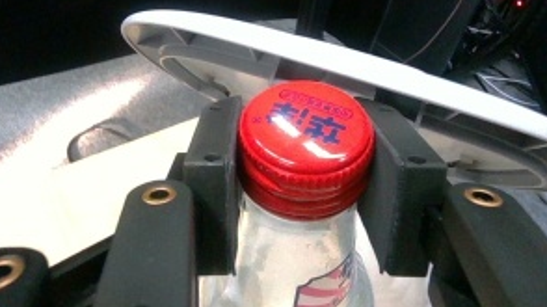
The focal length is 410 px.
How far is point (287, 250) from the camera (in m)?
0.090
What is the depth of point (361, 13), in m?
1.481
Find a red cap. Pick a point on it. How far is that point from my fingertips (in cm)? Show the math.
Where the fingertips would meet: pixel (287, 136), depth ≈ 11.2 cm
Red cap: pixel (302, 118), depth ≈ 9.0 cm
Forward = object depth − fingertip depth = 9.0 − 11.2 = -2.2 cm
Right of the fingertips ≈ 0.1 cm
Down from the fingertips ≈ -0.5 cm
Straight-line distance = √(forward² + right² + down²) = √((-2.2)² + 0.1² + (-0.5)²) = 2.3 cm
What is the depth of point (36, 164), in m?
1.315
